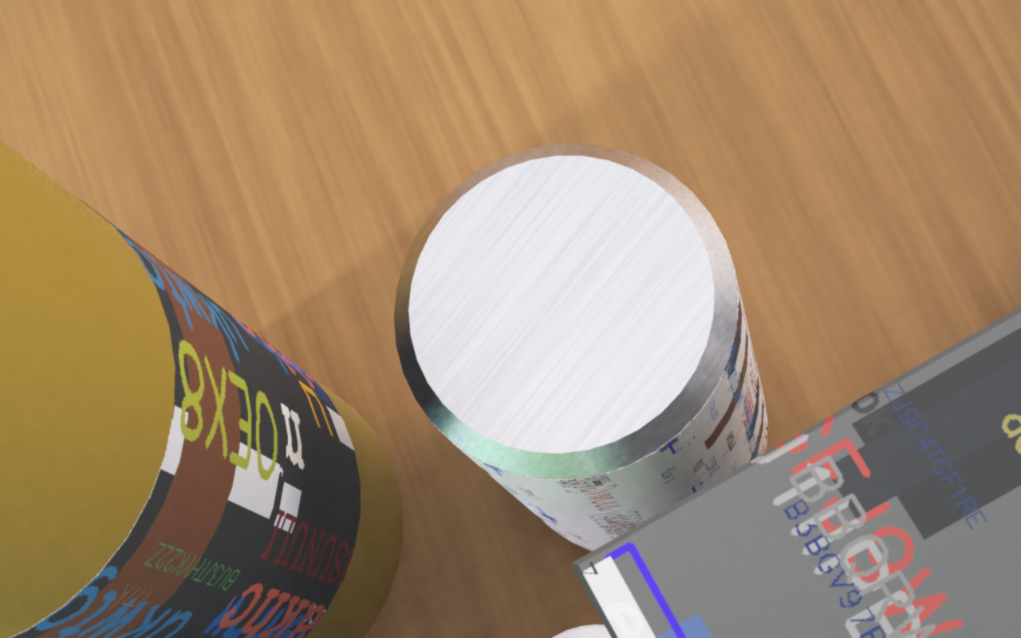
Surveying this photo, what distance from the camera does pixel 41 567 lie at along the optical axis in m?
0.266

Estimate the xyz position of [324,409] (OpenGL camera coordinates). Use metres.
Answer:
(-0.043, -0.021, -0.388)

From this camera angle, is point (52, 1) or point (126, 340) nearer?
point (126, 340)

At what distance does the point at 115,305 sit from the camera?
270 millimetres

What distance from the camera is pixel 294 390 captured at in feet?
1.204

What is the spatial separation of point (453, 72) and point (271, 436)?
16.2 centimetres

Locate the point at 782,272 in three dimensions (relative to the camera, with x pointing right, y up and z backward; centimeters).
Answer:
(7.0, 1.2, -43.4)

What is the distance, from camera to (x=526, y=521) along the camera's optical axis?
43.0 cm

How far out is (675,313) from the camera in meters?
0.310

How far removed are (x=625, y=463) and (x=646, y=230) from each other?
0.144 feet

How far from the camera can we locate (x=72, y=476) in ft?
0.849

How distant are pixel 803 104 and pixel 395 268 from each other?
117 millimetres

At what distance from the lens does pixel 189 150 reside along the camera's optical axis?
0.477 meters

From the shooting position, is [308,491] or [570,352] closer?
[570,352]

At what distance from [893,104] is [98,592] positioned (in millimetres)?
251

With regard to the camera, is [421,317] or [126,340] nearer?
[126,340]

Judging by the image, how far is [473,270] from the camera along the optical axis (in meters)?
0.320
